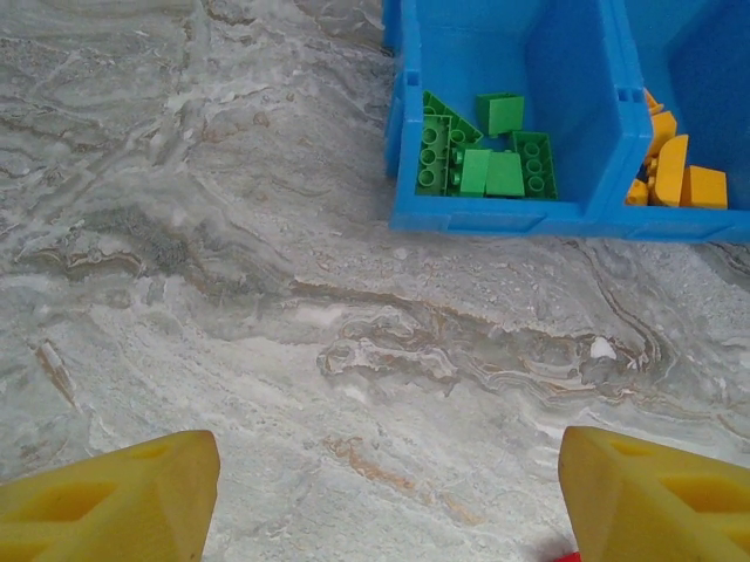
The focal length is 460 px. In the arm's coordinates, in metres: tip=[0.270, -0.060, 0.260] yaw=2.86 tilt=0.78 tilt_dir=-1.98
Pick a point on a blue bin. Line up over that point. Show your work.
Blue bin: at (579, 57)
Going straight down, the gripper lands at: (343, 443)
Error right in the image ≈ 0.166 m
Error up in the image ≈ 0.275 m
Image right, in the arm's axes = (cos(yaw), sin(yaw)) = (cos(2.86), sin(2.86)) = (-0.961, 0.278)
Image up, in the arm's axes = (-sin(yaw), cos(yaw)) = (-0.278, -0.961)
Move = error right × image right + error up × image up = 0.166 × (-0.961, 0.278) + 0.275 × (-0.278, -0.961) = (-0.236, -0.218) m
Goal = tip + move = (0.270, -0.060) + (-0.236, -0.218) = (0.034, -0.278) m
Distance to move = √((-0.236)² + (-0.218)²) = 0.321 m
Already lined up (within 0.02 m)? 0.321 ≥ 0.02, so no
